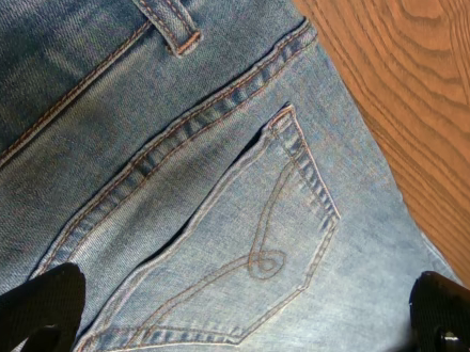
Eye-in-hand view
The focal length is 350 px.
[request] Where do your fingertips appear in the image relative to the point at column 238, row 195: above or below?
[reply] Below.
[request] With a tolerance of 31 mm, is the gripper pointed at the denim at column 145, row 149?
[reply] No.
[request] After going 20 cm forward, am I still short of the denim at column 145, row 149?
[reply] No.
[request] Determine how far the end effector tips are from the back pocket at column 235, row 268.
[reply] Approximately 12.7 cm.
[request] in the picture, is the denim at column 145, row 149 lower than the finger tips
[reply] No.
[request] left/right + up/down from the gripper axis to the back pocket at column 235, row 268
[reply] 0.8 cm left / 8.4 cm down.
